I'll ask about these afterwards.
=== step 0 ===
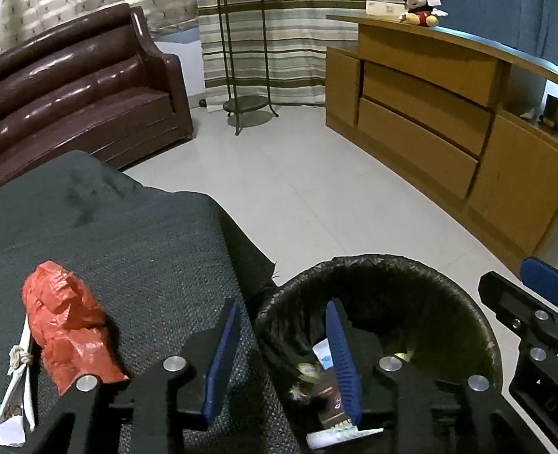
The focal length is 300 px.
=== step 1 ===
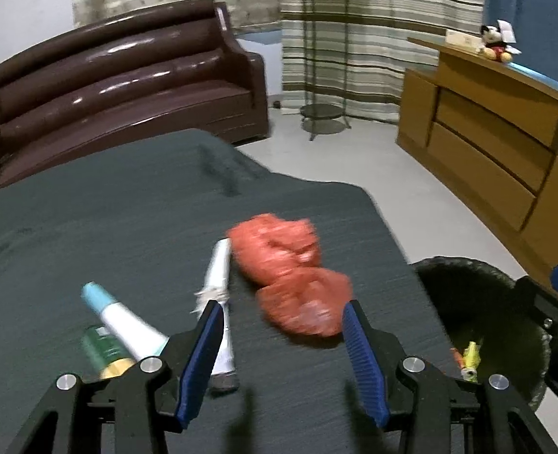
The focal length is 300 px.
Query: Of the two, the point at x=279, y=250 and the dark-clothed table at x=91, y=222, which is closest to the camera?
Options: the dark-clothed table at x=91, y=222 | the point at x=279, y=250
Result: the point at x=279, y=250
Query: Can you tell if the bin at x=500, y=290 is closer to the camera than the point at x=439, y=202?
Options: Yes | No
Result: Yes
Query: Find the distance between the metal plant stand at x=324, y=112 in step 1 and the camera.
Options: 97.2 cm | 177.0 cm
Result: 177.0 cm
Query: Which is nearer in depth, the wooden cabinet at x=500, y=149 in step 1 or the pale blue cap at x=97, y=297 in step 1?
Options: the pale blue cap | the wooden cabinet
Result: the pale blue cap
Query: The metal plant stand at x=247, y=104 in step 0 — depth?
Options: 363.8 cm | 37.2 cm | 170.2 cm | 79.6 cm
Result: 170.2 cm
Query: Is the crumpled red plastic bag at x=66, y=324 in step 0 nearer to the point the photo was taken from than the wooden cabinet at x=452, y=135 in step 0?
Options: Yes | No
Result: Yes
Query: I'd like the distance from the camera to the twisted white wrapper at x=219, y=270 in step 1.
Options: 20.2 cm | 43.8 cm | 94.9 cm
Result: 20.2 cm
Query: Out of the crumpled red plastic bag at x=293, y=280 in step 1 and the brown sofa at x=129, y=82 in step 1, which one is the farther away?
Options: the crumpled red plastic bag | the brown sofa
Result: the brown sofa
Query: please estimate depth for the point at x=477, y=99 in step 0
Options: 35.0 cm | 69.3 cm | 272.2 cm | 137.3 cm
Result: 69.3 cm
